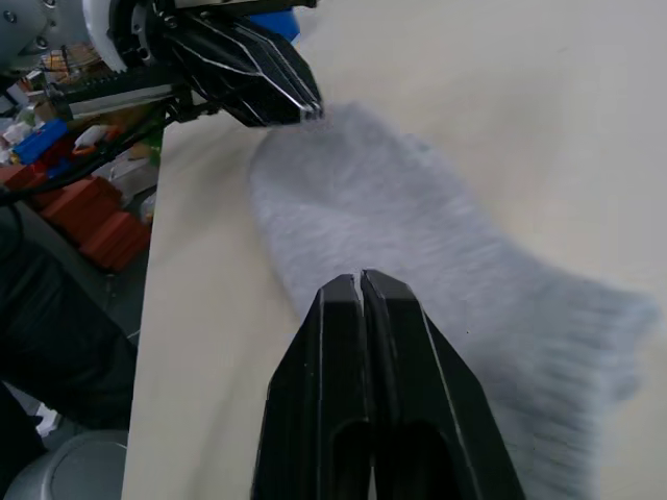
Question: At what distance from the camera does pixel (x=345, y=341) appear? Roughly is fine. Tell me briefly.
Answer: About 0.07 m from the camera.

Question: I'd like to know the distance between pixel (x=42, y=460) and pixel (x=235, y=461). Roughly is fine. Tell me briefly.
Answer: 0.23 m or so.

Question: Pixel (x=54, y=334) vs pixel (x=370, y=161): how much deeper into the scene is the first? Roughly is fine. Tell me briefly.
Answer: 0.50 m, approximately.

